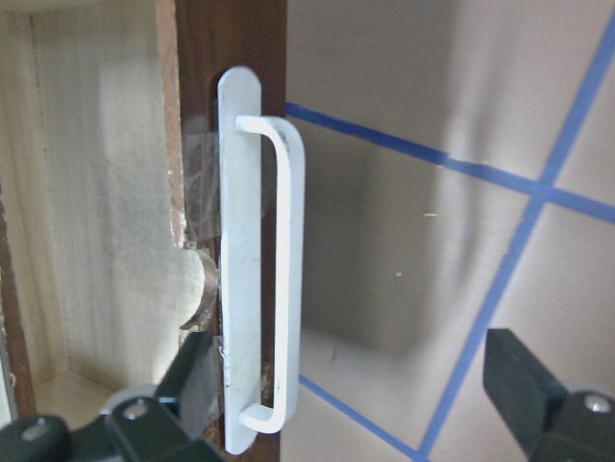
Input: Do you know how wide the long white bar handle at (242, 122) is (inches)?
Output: around 1.4 inches
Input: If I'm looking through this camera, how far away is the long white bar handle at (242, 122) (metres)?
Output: around 0.189 metres
